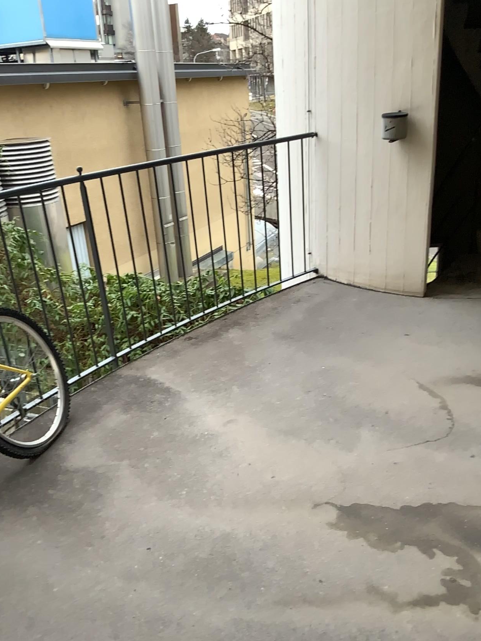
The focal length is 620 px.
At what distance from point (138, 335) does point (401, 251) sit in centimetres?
182

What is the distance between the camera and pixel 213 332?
12.1ft

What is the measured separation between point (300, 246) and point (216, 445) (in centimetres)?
256

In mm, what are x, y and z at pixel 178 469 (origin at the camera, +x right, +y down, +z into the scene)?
(-242, 581, 2410)

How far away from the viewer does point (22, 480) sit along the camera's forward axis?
2.38 m

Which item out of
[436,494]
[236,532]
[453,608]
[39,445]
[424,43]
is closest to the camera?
[453,608]

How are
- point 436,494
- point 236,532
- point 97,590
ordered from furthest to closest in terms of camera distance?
point 436,494, point 236,532, point 97,590

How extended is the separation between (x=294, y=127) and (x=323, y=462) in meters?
2.77

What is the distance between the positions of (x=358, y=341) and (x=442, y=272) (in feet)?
4.99

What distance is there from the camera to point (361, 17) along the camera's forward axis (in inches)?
146

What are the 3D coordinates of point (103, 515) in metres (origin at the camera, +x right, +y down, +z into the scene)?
(-0.48, 0.68, 2.16)

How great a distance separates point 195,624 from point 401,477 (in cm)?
97

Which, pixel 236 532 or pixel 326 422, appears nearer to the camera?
pixel 236 532

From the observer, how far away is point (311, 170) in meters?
4.57

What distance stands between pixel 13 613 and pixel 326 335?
2.27 m

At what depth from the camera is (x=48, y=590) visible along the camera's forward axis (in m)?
1.84

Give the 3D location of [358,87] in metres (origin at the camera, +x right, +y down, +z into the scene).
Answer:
(0.73, -1.45, 3.86)

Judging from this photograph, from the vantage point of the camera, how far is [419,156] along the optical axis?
3.85 m

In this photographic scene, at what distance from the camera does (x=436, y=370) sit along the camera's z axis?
3.09 m

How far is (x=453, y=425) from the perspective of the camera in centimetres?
261

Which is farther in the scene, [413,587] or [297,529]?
[297,529]

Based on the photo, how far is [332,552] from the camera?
1941mm
